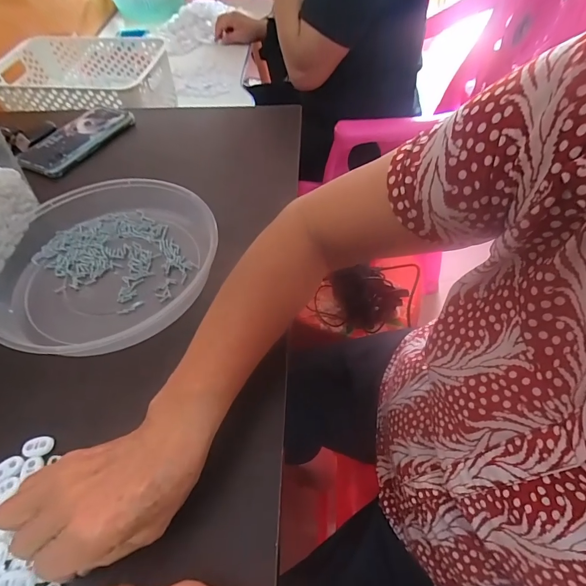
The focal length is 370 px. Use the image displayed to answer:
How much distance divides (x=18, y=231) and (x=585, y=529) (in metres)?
0.601

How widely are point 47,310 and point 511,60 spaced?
105.3 centimetres

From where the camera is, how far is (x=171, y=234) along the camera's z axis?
461 mm

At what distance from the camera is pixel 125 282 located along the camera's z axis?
0.418m

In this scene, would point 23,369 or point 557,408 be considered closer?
point 557,408

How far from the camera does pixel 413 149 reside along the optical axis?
24.2cm

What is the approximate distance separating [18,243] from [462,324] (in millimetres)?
503

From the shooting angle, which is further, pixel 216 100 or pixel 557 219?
pixel 216 100

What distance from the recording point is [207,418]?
256mm

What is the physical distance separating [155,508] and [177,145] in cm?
51.5

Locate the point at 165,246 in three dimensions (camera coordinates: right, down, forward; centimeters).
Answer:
(-14.5, -5.1, 44.6)

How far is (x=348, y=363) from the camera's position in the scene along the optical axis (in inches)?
19.97

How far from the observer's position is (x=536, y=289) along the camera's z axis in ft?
0.646

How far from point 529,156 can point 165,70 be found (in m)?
0.869

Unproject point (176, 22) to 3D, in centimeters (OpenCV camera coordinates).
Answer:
(-32.9, -77.7, 117.1)

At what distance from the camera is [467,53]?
3.487 feet

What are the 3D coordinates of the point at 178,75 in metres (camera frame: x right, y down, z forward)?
(-0.272, -0.525, 0.973)

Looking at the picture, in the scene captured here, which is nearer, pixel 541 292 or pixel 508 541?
pixel 541 292

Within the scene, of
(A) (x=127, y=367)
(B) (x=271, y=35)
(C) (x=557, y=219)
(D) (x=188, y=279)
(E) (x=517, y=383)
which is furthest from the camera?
(B) (x=271, y=35)

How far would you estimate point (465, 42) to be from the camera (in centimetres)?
103.3

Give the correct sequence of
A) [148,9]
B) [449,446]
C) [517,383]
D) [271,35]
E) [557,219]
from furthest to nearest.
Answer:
[148,9] > [271,35] > [449,446] > [517,383] > [557,219]

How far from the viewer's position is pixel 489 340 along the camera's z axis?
0.239 m

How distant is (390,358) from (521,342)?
0.946 feet
